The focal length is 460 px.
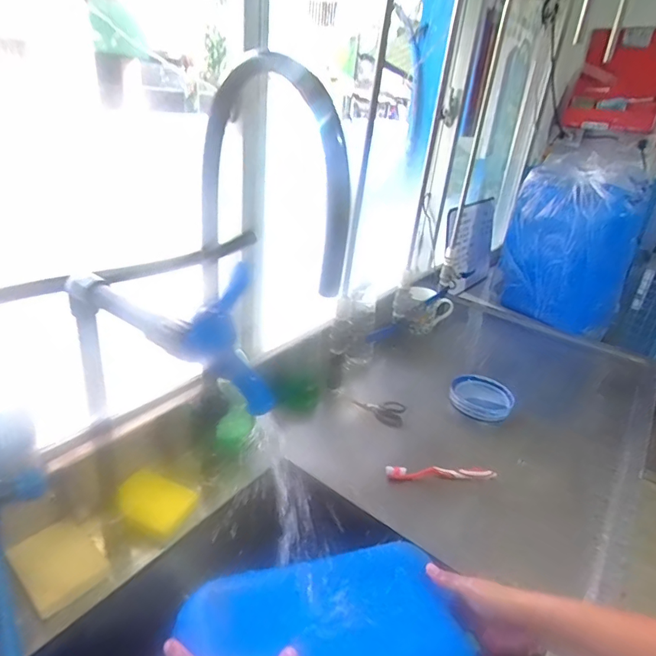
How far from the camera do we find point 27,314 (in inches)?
25.59

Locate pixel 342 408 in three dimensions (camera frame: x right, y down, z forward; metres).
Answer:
(0.028, 0.154, 0.878)

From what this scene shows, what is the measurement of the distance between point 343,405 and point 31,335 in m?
0.520

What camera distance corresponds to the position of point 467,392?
0.928m

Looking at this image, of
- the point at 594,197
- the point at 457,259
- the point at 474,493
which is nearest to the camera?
the point at 474,493

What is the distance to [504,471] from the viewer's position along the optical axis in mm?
766

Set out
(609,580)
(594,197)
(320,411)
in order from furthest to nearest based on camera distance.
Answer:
(594,197) → (320,411) → (609,580)

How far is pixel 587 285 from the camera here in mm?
1306

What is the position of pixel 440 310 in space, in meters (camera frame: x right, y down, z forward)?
(0.291, -0.045, 1.195)

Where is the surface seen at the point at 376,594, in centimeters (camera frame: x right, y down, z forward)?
(5.2, 28.3, 49.1)

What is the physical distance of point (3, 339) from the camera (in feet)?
2.099

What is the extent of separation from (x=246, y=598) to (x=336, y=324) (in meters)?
0.497

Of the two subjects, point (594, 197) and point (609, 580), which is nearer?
point (609, 580)

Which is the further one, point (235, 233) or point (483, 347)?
point (483, 347)

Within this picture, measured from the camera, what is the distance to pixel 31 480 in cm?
50.9

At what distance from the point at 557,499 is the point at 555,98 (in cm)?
155.3

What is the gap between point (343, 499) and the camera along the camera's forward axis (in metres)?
0.671

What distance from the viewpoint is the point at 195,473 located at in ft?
2.186

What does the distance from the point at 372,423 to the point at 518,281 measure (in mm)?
791

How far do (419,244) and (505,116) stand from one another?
0.590m

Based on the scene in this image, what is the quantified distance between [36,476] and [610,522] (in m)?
0.771

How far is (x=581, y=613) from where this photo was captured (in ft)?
1.444

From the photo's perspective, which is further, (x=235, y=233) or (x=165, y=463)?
(x=235, y=233)
